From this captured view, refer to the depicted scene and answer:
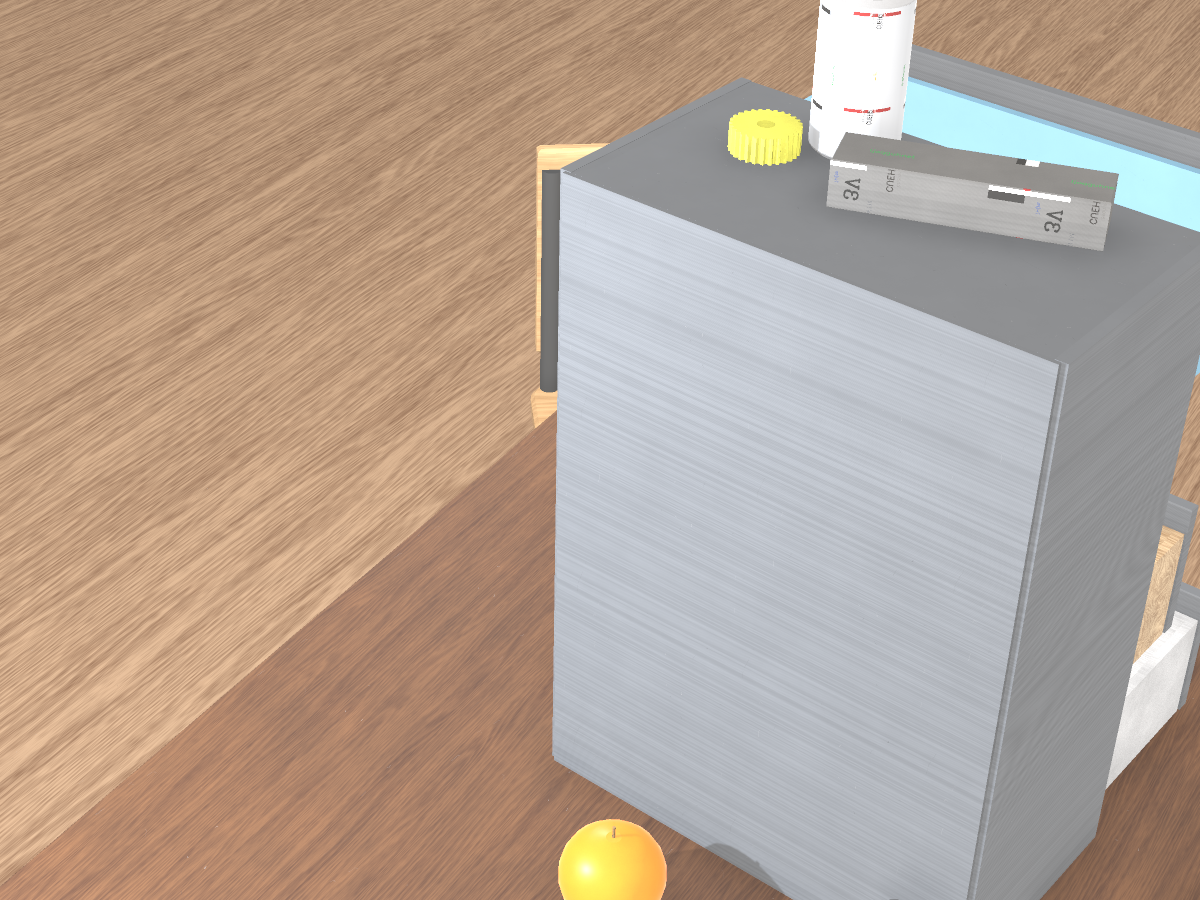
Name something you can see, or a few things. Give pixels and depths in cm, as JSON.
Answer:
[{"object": "box", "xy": [972, 190], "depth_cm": 135.0}]

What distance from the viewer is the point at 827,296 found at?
131.7cm

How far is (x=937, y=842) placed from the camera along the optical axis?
57.76 inches

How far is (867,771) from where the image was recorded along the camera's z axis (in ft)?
4.866

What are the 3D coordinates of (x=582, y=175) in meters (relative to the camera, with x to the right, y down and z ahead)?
(-0.012, -0.191, 1.422)

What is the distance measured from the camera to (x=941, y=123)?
165.6 cm

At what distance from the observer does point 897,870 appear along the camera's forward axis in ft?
4.946

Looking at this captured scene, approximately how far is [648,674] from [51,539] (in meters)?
2.120

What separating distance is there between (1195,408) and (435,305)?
1520mm

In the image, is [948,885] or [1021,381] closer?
[1021,381]

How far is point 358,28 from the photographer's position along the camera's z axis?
5.404m

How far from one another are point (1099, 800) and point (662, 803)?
0.351 meters

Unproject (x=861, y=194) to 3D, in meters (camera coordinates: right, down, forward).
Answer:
(0.176, -0.172, 1.377)

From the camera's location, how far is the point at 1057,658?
4.644 feet

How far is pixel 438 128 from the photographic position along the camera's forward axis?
16.061 feet

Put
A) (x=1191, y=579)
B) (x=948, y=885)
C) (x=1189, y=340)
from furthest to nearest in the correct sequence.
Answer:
(x=1191, y=579) → (x=948, y=885) → (x=1189, y=340)

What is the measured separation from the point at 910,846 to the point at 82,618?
210.6cm

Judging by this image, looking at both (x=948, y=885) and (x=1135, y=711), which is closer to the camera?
(x=948, y=885)
